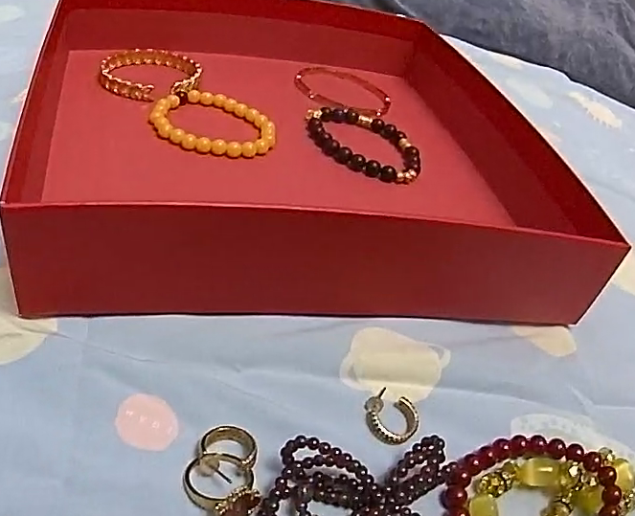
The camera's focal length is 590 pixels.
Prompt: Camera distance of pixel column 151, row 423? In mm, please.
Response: About 166 millimeters from the camera.

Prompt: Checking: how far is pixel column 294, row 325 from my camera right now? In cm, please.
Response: It's about 20.9 centimeters away.

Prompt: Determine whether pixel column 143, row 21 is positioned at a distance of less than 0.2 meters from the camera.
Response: Nope.

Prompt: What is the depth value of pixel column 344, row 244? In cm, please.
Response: It's about 19.2 centimeters away.

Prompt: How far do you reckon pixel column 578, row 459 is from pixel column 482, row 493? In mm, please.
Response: Looks like 42 millimeters.

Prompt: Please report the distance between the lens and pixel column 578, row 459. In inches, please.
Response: I'd say 7.5 inches.

